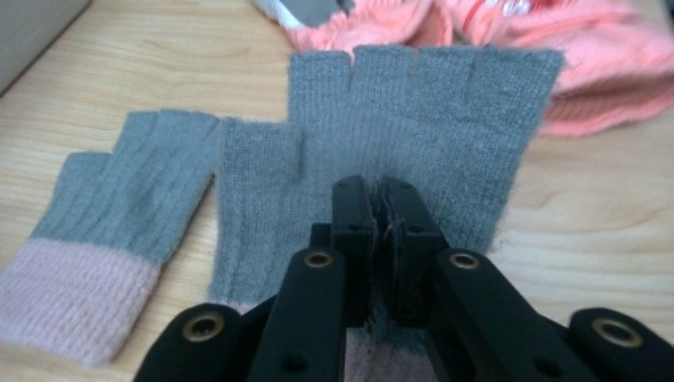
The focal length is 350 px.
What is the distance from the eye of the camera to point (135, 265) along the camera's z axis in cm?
17.5

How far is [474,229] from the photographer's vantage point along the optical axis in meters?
0.11

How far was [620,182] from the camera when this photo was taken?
19.4 cm

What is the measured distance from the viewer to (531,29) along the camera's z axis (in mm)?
198

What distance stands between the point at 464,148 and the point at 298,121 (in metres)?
0.05

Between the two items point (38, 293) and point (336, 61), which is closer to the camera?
point (336, 61)

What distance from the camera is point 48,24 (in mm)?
297

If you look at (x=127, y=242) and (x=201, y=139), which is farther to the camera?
(x=201, y=139)

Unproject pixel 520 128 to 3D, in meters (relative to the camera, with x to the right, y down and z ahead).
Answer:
(0.054, -0.019, 0.100)

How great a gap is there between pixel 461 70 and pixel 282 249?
84 mm

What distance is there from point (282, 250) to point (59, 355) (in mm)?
141

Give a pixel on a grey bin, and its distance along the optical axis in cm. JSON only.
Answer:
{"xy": [30, 24], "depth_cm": 28.4}

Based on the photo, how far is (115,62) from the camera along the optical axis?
11.26 inches

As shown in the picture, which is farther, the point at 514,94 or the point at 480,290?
the point at 514,94

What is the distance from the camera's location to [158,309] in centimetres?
17.9

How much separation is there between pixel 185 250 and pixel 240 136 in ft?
0.38

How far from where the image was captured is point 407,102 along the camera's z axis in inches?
4.27

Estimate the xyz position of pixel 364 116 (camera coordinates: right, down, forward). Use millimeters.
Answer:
(10, -24, 112)
